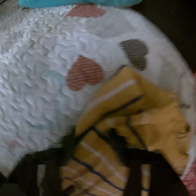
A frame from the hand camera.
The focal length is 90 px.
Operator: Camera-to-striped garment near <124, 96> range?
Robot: I'd estimate 10.2 centimeters.
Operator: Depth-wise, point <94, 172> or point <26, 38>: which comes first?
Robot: The nearer one is point <94, 172>.
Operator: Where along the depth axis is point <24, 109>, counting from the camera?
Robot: Looks like 11.2 centimeters.
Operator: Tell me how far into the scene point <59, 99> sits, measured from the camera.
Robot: It's roughly 12.5 centimeters from the lens.
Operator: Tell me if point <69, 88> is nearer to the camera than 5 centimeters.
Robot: no
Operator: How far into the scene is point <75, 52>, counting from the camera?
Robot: 13.7 centimeters, roughly.
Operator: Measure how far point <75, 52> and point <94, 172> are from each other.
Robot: About 18.0 centimeters apart.
